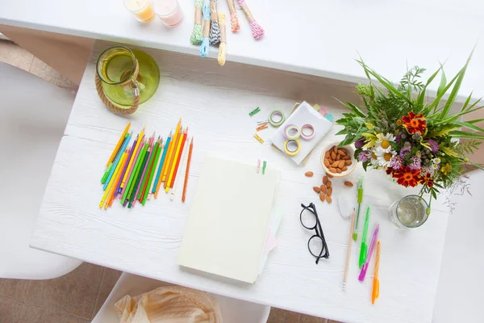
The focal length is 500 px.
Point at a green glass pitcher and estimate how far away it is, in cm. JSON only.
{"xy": [126, 78], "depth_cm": 121.6}
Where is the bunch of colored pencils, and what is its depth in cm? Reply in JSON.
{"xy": [144, 167], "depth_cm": 123.7}
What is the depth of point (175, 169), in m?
1.23
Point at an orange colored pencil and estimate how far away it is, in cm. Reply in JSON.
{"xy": [187, 169], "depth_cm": 123.6}
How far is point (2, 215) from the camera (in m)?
1.44
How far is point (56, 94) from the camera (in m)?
1.51
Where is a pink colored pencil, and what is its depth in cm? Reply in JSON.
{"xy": [145, 166], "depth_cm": 123.7}
